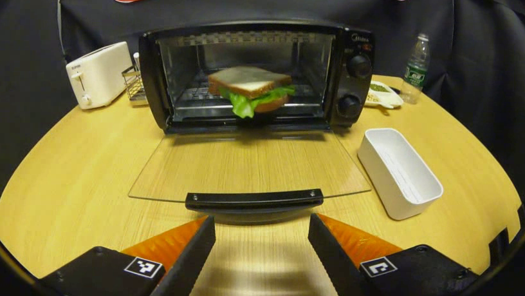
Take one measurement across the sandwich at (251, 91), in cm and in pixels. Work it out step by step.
Physical size ≈ 13.3 cm
Endpoints: (209, 91), (294, 91)
Size in the image = 294 − 209 = 85 px
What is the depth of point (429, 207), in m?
0.18
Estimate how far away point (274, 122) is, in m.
0.31
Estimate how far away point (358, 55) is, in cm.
23.5
